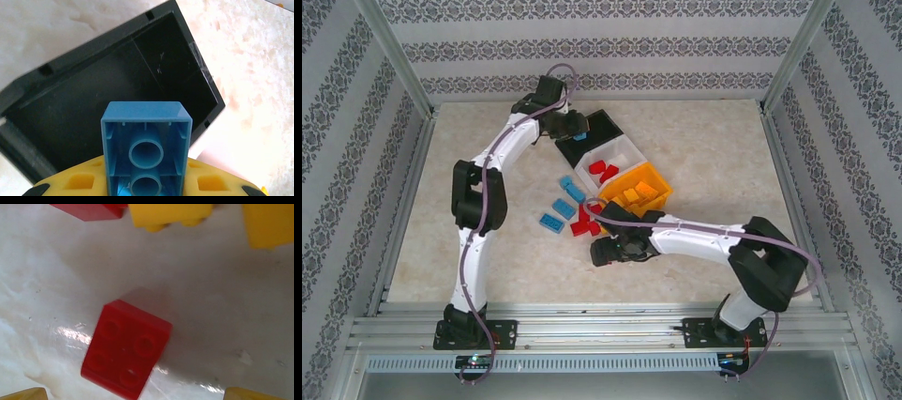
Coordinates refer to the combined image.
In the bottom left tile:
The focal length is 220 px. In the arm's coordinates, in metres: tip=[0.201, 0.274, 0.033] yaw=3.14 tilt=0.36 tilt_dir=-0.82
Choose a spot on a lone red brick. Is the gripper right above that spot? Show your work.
Lone red brick: at (126, 342)
Spot straight below the gripper: (138, 392)
Gap right in the picture ≈ -0.005 m
Gap up in the picture ≈ 0.023 m
Picture right, in the arm's axes = (cos(yaw), sin(yaw)) = (cos(3.14), sin(3.14)) = (-1.000, 0.002)
Picture up, in the arm's axes = (-sin(yaw), cos(yaw)) = (-0.002, -1.000)
Move = gap right × picture right + gap up × picture up = -0.005 × (-1.000, 0.002) + 0.023 × (-0.002, -1.000) = (0.005, -0.023) m
Target = tip + move = (0.201, 0.274) + (0.005, -0.023) = (0.206, 0.251) m
Distance to move = √(0.005² + (-0.023)²) = 0.024 m
Lined up (within 0.02 m)? 0.024 ≥ 0.02, so no
